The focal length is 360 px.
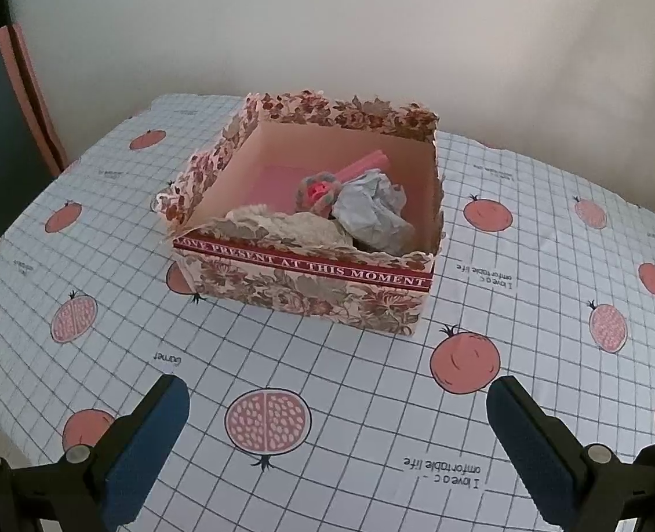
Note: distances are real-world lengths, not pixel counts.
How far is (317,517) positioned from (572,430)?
244 millimetres

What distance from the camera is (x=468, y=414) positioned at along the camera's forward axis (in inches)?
10.74

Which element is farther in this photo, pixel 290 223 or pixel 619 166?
pixel 619 166

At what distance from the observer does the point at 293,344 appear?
0.32 metres

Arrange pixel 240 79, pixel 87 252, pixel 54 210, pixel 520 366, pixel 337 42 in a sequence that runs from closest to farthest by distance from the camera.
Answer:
pixel 520 366
pixel 87 252
pixel 54 210
pixel 337 42
pixel 240 79

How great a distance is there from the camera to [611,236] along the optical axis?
412 millimetres

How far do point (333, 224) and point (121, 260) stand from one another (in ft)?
0.88

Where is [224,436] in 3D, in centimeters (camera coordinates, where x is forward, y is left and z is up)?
(26.4, 8.7, -14.1)

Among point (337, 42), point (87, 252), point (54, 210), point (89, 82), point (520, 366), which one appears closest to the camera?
point (520, 366)

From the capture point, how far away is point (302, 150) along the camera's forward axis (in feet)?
1.50

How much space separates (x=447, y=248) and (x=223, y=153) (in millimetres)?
272

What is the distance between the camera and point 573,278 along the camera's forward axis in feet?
1.19

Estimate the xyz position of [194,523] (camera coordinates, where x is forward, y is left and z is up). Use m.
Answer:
(0.214, 0.108, -0.204)

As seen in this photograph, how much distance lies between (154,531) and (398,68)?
729 millimetres

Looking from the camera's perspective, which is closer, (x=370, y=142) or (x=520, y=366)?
(x=520, y=366)

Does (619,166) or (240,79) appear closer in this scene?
(619,166)

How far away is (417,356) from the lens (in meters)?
0.31

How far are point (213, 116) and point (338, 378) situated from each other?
540 millimetres

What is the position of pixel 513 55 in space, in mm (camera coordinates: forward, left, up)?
(458, -307, 354)

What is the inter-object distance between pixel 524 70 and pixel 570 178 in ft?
0.66

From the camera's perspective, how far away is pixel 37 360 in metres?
0.30

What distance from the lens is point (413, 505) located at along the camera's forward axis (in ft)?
0.74

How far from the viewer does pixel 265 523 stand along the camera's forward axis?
0.22 m
